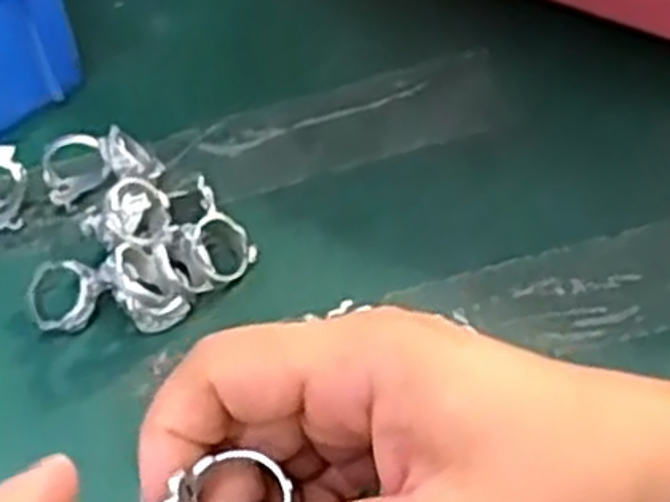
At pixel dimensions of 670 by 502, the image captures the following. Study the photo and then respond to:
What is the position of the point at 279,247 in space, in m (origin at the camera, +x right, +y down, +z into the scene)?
(-0.020, -0.001, 0.369)

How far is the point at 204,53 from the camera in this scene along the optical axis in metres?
0.437

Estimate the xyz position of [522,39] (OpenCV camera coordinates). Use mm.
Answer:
(79, -89, 428)

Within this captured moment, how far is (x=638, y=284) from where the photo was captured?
0.357 m

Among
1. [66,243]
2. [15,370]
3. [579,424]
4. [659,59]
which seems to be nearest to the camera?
[579,424]

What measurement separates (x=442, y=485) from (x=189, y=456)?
2.30 inches

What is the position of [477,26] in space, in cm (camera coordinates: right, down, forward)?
(6.1, -9.6, 43.4)

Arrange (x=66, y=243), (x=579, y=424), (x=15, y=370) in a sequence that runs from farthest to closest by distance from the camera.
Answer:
(x=66, y=243), (x=15, y=370), (x=579, y=424)

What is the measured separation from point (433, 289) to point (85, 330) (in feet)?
0.408

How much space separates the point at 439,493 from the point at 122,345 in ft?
0.588

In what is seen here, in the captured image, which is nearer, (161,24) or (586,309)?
(586,309)

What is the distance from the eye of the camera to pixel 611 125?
0.408 m

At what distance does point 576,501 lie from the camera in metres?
0.206

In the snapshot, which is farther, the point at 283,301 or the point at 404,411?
the point at 283,301

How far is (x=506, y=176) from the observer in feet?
1.252

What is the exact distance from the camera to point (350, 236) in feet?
1.213

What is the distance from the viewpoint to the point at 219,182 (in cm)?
39.2

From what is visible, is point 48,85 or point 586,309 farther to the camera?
point 48,85

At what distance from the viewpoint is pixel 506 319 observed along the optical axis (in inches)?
13.76

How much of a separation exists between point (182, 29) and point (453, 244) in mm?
165

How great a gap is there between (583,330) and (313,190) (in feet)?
0.373

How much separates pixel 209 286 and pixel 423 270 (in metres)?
0.077

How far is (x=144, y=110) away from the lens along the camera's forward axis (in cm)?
41.8
